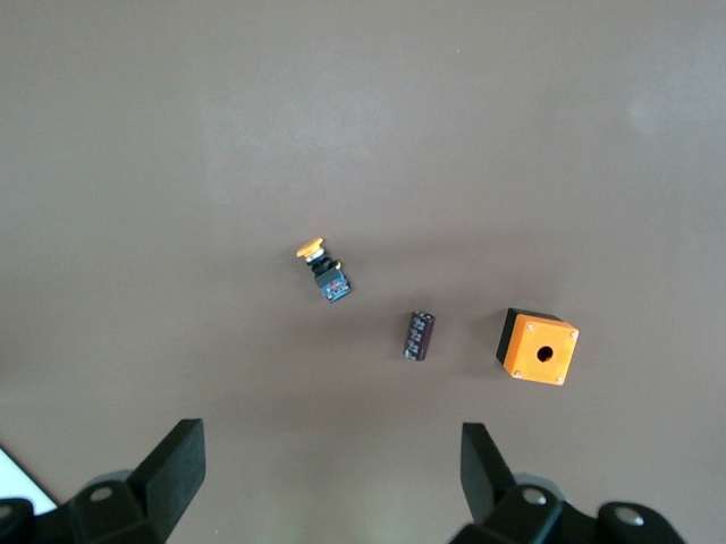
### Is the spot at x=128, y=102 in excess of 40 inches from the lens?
Nope

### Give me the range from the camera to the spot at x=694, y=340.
Around 25.0 inches.

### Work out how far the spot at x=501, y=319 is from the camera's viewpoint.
24.2 inches from the camera.

